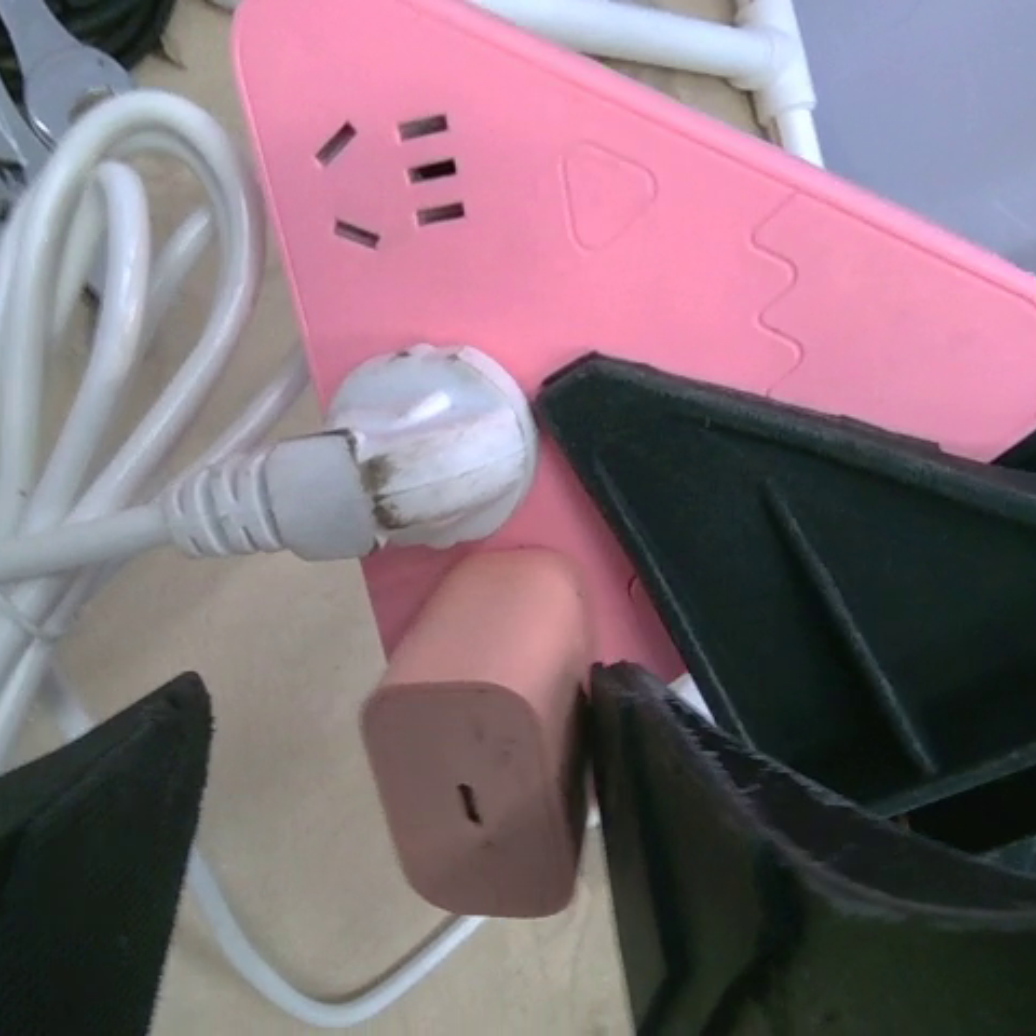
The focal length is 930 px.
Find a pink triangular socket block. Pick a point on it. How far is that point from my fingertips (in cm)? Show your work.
Where the fingertips would meet: at (411, 679), depth ~ 14.8 cm
Pink triangular socket block: at (538, 216), depth ~ 13.7 cm
Ahead = object depth - fingertip depth = 13.7 - 14.8 = -1.1 cm
Right of the fingertips ~ 1.9 cm
Down from the fingertips ~ -7.0 cm
Straight-line distance = sqrt(ahead**2 + right**2 + down**2) = sqrt((-1.1)**2 + 1.9**2 + (-7.0)**2) = 7.3 cm
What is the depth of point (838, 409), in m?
0.139
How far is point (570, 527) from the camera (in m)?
0.155
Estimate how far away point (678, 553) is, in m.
0.144
